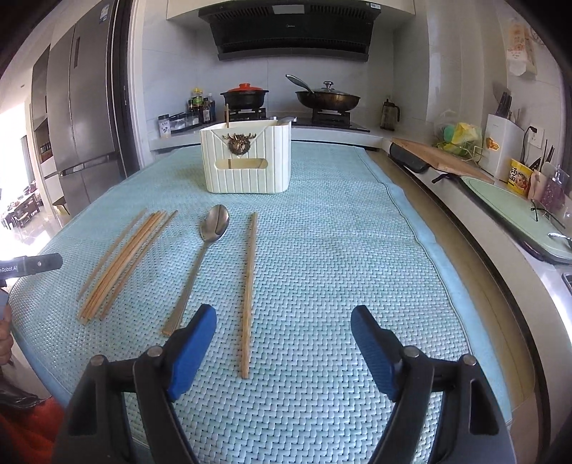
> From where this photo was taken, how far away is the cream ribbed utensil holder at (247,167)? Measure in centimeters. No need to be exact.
36cm, roughly.
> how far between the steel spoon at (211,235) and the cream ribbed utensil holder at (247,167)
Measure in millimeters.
It comes to 155mm.
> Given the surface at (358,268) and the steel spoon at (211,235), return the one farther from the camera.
Farther: the steel spoon at (211,235)
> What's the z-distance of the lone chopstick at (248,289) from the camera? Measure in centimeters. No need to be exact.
About 21cm.
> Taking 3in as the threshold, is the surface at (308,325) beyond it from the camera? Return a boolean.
True
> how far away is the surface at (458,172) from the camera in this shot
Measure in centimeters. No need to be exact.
I'd say 36cm.
